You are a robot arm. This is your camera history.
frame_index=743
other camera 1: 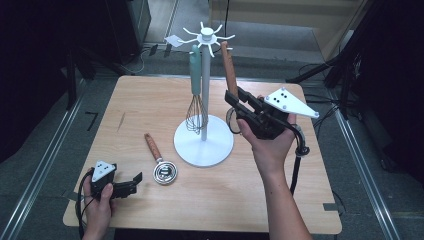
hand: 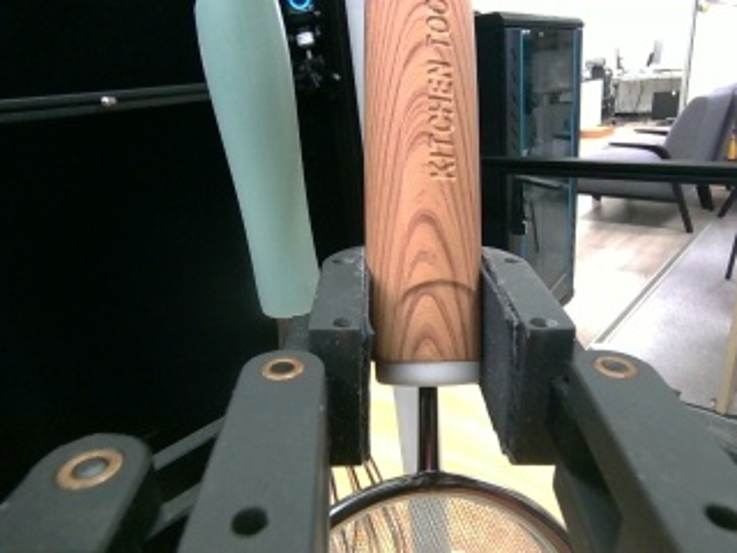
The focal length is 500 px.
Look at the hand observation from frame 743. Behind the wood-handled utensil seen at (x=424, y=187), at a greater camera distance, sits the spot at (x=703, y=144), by 2568 millimetres.
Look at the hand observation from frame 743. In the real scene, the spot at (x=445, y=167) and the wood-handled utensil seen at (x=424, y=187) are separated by 6 millimetres, point to point.
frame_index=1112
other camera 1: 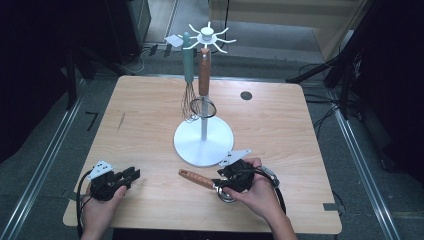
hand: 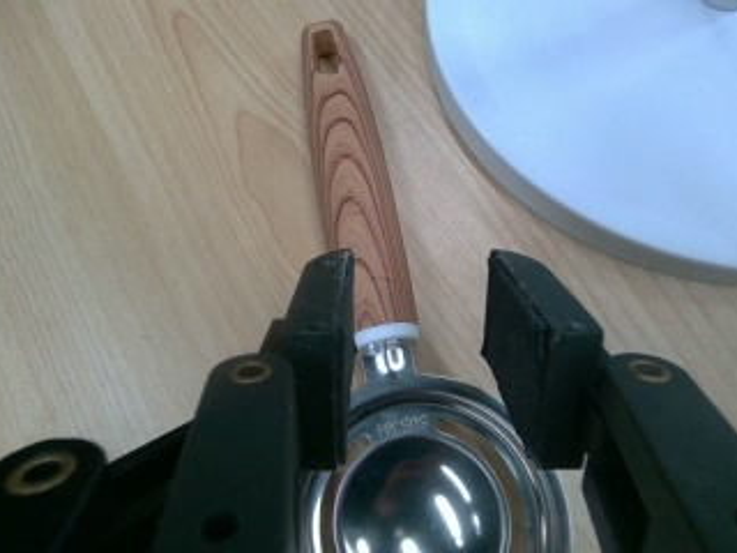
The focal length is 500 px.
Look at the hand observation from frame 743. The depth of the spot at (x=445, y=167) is 97 millimetres.
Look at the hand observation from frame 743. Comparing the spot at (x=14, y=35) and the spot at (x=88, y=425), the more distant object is the spot at (x=88, y=425).
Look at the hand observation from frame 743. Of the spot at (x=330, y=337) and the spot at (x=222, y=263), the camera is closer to the spot at (x=330, y=337).
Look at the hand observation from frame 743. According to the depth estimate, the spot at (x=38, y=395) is 1050 millimetres from the camera.
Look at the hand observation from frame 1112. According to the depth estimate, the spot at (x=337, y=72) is 167 millimetres from the camera.
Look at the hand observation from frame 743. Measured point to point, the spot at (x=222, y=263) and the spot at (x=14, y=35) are 604 millimetres apart.
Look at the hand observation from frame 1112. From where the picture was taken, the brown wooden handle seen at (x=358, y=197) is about 147 millimetres away.
